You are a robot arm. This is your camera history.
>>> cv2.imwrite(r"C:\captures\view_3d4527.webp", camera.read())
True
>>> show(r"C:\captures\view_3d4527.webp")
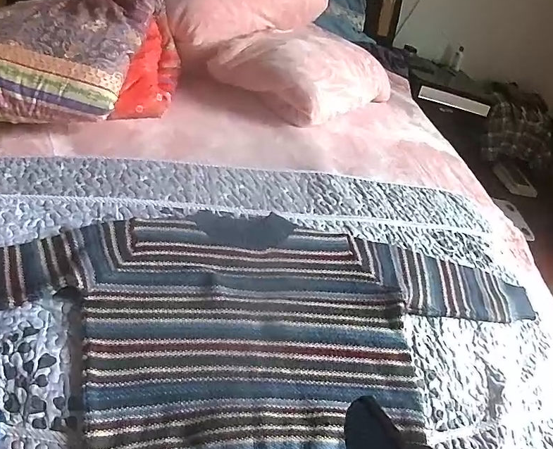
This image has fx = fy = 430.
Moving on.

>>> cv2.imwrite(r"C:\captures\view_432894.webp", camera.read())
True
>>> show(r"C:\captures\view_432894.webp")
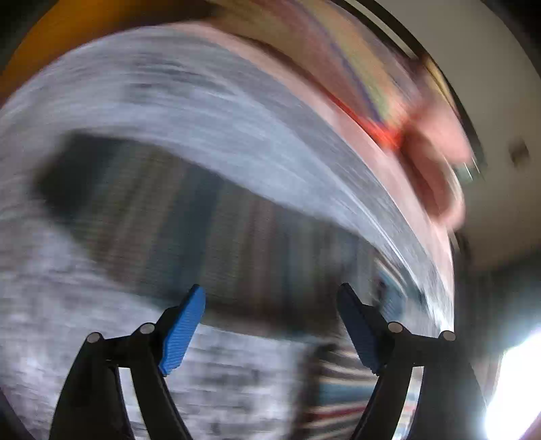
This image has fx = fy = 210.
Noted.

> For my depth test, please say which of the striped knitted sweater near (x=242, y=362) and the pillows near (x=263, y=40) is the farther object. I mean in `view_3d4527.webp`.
The pillows
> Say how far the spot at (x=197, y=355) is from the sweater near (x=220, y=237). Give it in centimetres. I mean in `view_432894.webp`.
12.3 cm
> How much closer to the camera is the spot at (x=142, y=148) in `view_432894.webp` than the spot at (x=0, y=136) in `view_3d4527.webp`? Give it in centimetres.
74.9 cm
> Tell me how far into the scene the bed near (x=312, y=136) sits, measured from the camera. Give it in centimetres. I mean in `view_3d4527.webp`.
119.2 cm
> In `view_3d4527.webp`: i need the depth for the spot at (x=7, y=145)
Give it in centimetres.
91.4 cm
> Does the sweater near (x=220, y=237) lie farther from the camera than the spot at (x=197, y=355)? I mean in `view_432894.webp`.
Yes
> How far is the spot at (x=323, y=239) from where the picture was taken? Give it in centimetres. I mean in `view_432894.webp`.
30.1 cm
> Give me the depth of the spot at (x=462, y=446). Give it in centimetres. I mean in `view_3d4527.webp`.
58.1 cm
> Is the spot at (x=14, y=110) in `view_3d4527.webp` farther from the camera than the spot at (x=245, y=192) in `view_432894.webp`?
Yes
